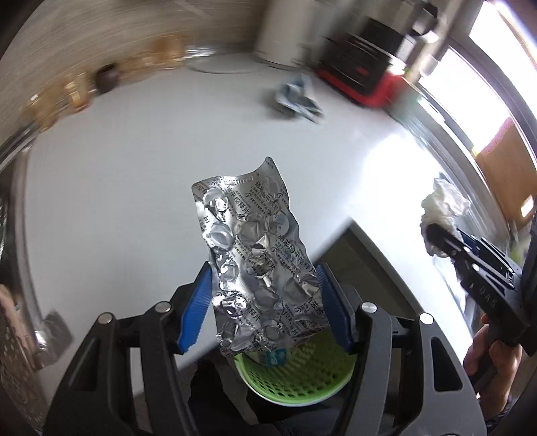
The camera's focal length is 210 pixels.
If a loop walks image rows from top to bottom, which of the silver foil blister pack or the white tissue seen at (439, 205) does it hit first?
the white tissue
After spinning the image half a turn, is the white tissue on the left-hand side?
yes
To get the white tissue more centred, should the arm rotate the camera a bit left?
no
